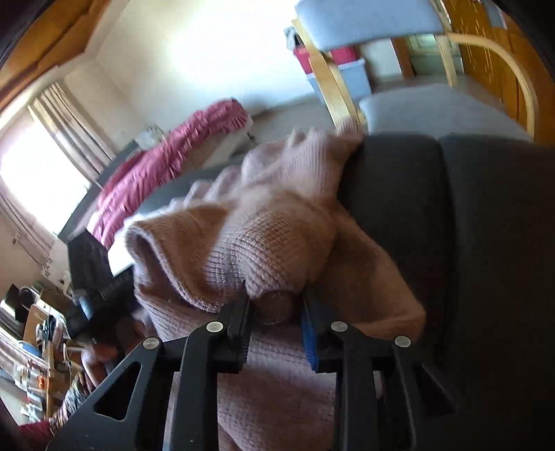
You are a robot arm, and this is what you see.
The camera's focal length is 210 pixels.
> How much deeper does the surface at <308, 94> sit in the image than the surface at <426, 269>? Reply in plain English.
The surface at <308, 94> sits 5.9 feet further back.
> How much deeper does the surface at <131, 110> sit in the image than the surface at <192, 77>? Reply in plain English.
The surface at <131, 110> sits 1.4 feet further back.
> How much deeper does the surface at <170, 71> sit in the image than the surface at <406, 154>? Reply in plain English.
The surface at <170, 71> sits 5.7 feet further back.
